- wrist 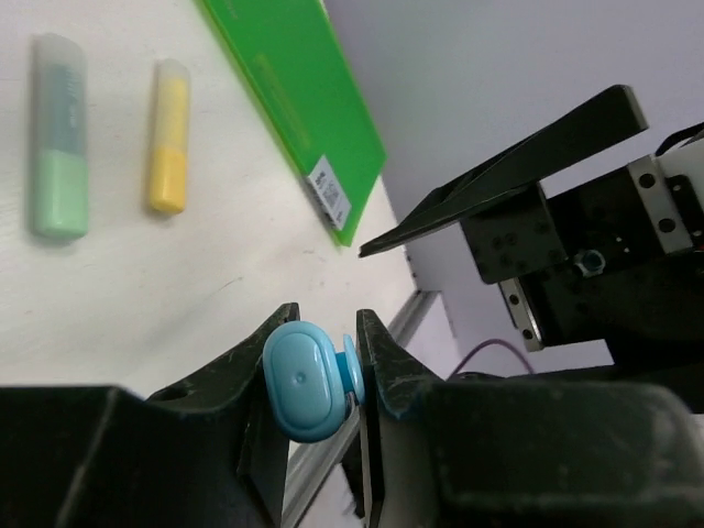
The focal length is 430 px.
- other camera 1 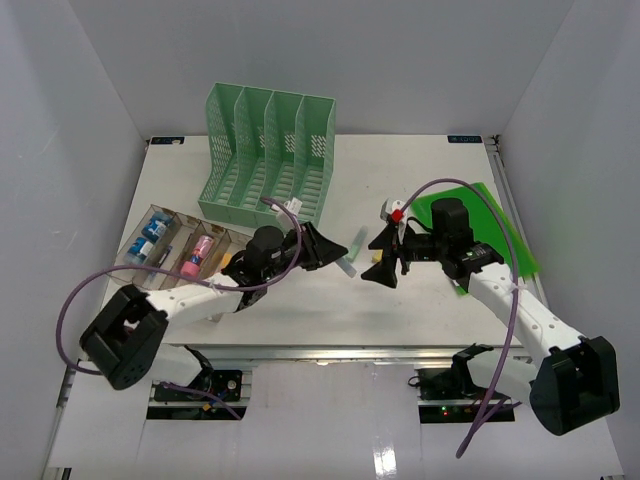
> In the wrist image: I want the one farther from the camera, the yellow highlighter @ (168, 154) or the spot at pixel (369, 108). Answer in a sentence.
It's the spot at pixel (369, 108).
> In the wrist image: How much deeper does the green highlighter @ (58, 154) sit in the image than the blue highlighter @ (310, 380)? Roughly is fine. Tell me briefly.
Looks like 15 centimetres.
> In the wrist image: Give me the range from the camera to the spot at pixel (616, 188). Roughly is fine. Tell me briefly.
About 19 centimetres from the camera.
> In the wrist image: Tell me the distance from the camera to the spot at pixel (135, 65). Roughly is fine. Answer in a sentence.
I'd say 29 centimetres.
